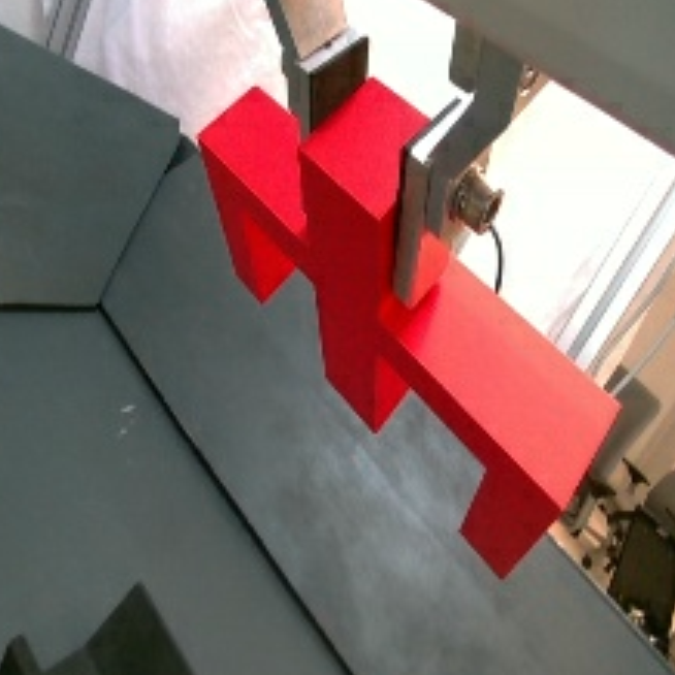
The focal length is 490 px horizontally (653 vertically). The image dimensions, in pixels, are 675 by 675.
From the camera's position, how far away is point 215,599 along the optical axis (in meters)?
0.388

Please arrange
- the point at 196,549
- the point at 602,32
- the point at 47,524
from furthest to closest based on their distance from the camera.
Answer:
the point at 196,549 → the point at 47,524 → the point at 602,32

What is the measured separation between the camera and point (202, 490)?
1.522ft

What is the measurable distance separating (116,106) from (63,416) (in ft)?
0.988

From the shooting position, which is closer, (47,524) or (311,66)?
(311,66)

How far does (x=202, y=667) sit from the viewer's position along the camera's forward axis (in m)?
0.343

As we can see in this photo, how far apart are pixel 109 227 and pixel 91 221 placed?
2.4 cm

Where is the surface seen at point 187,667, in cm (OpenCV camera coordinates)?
(-9.1, 14.9, 29.3)

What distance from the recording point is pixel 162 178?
2.091 ft

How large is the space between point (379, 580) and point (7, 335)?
0.380 metres

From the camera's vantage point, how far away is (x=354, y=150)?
0.427ft

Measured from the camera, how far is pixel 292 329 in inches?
21.60

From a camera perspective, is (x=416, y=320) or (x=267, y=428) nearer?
(x=416, y=320)

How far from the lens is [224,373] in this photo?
52.3cm

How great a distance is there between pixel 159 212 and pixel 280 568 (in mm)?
369

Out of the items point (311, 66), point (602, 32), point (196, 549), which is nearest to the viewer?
point (602, 32)

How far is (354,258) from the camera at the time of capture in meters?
0.138

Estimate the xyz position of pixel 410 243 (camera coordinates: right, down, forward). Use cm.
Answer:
(1.8, -1.8, 12.3)

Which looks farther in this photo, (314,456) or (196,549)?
(314,456)

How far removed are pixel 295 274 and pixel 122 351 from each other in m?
0.204

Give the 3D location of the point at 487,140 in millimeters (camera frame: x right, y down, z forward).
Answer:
(32, -31, 102)

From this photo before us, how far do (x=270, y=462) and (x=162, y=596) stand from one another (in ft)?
0.480

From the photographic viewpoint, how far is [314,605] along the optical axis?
43.1 cm
